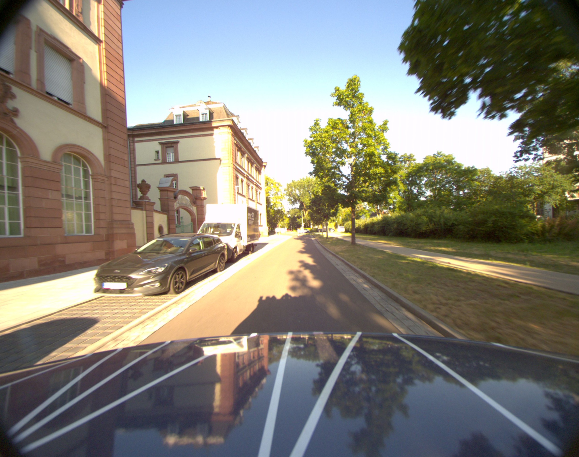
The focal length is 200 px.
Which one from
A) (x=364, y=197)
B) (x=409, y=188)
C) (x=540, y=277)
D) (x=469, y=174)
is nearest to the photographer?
(x=540, y=277)

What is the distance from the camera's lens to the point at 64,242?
26.5 ft

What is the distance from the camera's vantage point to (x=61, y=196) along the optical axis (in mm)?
8514

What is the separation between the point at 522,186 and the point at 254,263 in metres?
61.9

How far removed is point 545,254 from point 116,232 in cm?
1867

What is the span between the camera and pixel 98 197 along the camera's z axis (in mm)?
9486

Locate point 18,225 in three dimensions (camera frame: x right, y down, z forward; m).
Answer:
(-9.51, -0.18, 7.11)

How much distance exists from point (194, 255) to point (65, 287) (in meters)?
4.42

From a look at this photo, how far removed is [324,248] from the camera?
54.0ft

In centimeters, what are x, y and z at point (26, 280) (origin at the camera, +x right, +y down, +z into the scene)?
(-903, 169, 695)

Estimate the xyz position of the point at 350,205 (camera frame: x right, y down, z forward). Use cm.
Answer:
(366, -153, 1245)

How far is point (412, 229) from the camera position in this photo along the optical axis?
16.4m

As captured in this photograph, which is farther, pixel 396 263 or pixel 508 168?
pixel 508 168

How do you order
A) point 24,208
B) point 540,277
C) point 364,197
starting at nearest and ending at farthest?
point 540,277 < point 24,208 < point 364,197

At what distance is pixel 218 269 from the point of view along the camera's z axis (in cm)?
781

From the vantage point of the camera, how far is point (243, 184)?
30656 mm

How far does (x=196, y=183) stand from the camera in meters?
26.2

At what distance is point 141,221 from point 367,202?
13.6 metres

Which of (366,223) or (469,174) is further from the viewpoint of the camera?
(469,174)

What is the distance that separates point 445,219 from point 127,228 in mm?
19861

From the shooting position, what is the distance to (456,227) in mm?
11688

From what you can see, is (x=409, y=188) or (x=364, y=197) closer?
(x=364, y=197)

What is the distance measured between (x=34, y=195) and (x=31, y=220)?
0.90 meters
